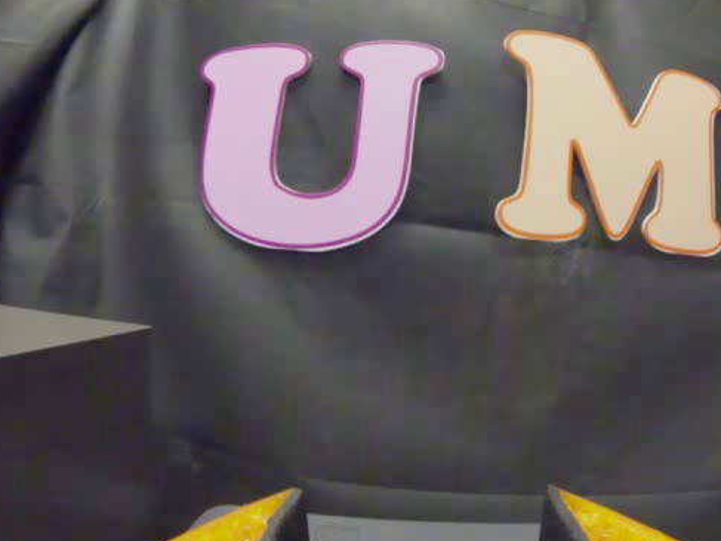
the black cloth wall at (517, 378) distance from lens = 539 mm.
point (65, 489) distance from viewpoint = 222 mm.
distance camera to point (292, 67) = 578 mm.
